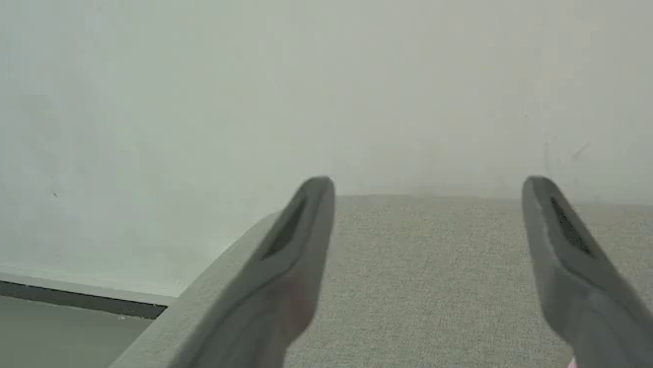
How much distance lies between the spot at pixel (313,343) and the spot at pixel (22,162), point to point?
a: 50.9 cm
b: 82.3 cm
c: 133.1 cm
b

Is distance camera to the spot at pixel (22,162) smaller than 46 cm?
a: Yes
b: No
b

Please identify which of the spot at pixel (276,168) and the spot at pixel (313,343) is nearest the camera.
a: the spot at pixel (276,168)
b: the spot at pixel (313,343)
b

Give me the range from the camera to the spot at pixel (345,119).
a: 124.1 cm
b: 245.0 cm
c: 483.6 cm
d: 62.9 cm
d

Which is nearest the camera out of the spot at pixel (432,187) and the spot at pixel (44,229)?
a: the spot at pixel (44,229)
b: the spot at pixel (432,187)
b

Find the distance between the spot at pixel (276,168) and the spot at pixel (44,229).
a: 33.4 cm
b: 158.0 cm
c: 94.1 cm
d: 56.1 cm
d

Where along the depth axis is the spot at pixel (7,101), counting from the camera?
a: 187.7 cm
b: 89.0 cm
b

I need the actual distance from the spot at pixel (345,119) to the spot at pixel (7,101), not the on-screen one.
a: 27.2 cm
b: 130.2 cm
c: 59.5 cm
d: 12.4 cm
c

